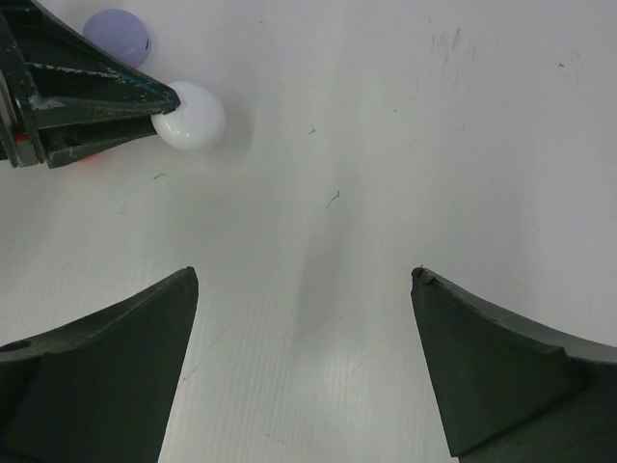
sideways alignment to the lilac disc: 0.15 m left
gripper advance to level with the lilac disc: 0.22 m
